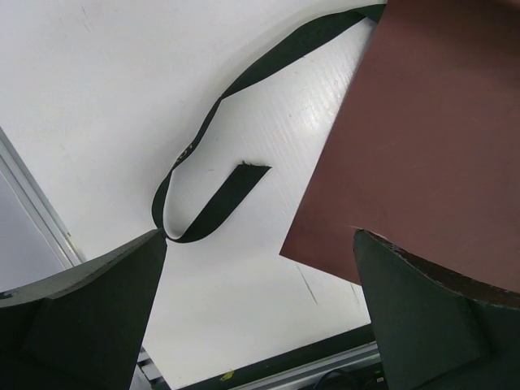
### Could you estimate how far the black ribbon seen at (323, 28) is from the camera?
0.263 m

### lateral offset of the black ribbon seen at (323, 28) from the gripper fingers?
right 0.062 m

